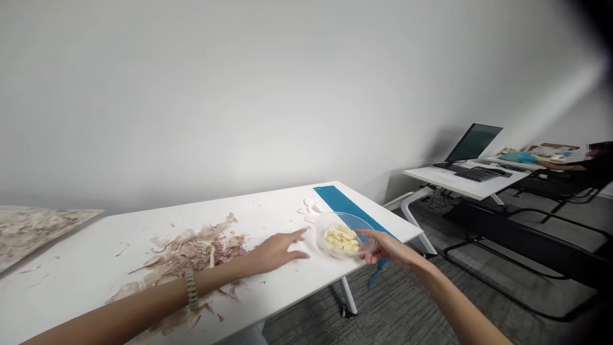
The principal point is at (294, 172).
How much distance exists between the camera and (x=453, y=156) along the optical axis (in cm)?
108.5

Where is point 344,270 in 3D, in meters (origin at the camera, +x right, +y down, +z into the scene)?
(0.106, 0.279, 0.322)

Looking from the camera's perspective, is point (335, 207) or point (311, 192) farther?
point (311, 192)

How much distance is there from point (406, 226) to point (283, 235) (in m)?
0.420

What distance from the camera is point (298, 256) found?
28.5 cm

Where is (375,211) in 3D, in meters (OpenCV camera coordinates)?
(0.291, 0.187, 0.543)

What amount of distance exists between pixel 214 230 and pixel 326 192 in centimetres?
43.1

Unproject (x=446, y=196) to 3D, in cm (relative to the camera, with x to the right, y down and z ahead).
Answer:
(104.5, 22.1, 103.5)

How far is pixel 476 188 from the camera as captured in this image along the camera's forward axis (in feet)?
2.791

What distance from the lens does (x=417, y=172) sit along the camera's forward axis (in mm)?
1079

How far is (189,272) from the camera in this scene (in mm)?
212

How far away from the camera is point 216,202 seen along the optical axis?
0.506m

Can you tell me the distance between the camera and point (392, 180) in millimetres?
1258

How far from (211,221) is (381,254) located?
0.439m

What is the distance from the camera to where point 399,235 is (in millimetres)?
446

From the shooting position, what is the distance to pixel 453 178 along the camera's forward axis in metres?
0.977

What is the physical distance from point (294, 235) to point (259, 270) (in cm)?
9.4

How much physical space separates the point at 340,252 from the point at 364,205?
11.48 inches

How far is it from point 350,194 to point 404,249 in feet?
1.196
